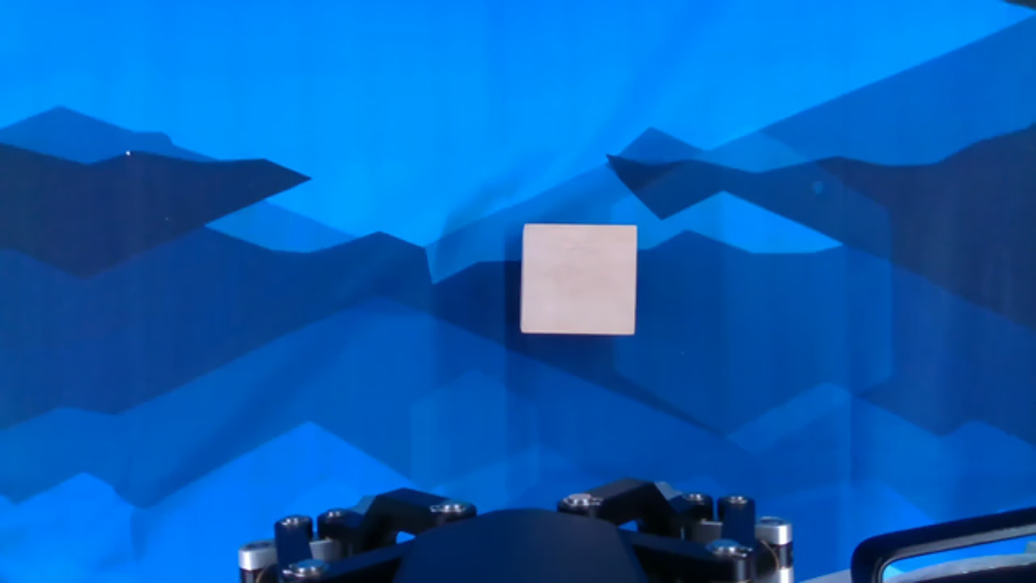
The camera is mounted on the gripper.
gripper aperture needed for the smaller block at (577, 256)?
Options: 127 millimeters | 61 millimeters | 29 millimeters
61 millimeters
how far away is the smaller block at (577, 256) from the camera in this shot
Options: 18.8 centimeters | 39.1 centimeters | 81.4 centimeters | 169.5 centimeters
39.1 centimeters
